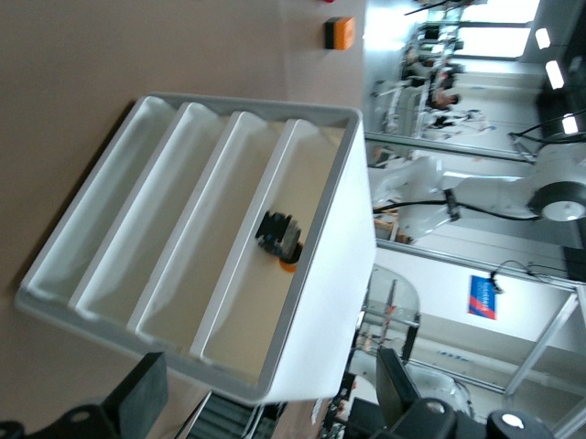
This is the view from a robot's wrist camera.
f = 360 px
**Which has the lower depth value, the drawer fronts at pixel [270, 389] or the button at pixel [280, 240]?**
the drawer fronts

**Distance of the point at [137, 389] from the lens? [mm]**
around 123 millimetres

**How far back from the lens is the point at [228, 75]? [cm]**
around 61.3 centimetres

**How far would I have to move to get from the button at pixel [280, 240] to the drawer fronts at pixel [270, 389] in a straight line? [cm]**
around 13.5 centimetres

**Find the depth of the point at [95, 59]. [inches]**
around 15.1 inches

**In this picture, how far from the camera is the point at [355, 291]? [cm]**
around 50.6 centimetres

